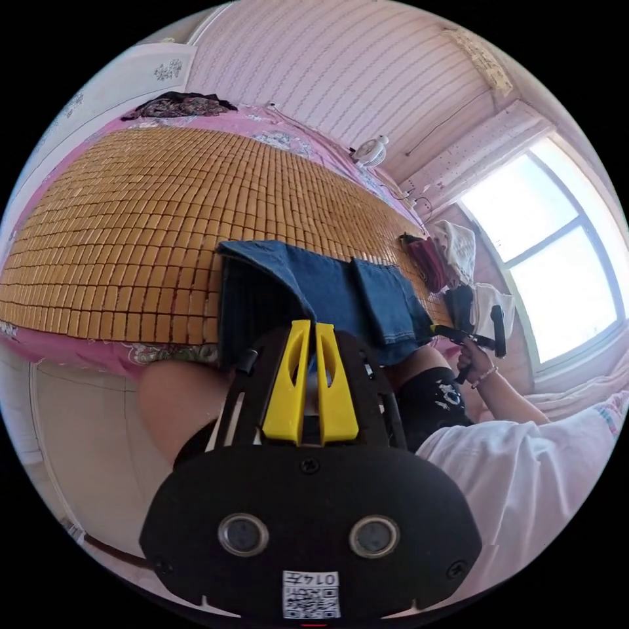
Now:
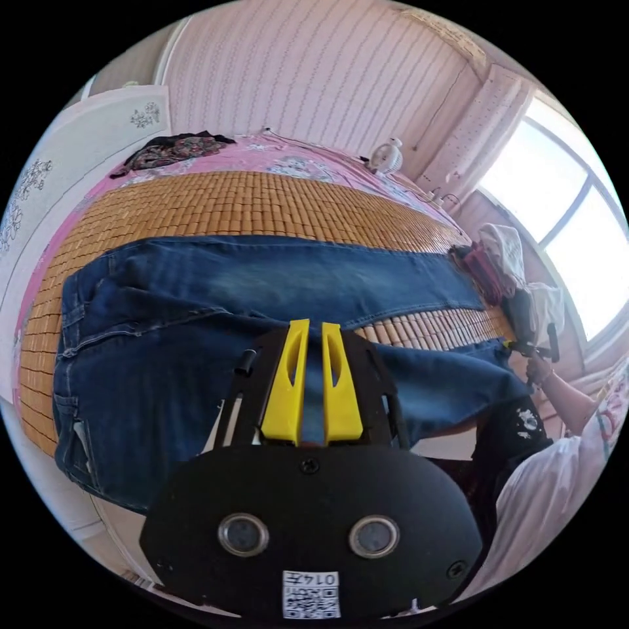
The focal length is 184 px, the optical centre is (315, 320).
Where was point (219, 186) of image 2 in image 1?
[207, 141]
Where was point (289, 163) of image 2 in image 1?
[276, 136]
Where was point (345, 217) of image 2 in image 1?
[301, 182]
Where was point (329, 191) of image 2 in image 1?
[298, 163]
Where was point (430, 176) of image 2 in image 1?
[414, 182]
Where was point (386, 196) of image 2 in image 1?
[355, 181]
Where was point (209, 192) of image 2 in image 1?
[197, 144]
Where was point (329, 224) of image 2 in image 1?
[284, 183]
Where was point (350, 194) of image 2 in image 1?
[318, 170]
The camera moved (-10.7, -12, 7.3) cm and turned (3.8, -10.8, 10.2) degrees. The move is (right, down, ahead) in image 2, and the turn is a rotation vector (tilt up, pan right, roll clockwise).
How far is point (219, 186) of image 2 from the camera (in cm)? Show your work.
Same point in image 1: (207, 141)
Lens distortion: too large to triangulate
Depth by eye ≈ 39.4 cm
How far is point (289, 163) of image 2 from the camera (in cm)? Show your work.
Same point in image 1: (276, 136)
Lens distortion: too large to triangulate
Depth by eye ≈ 63.0 cm
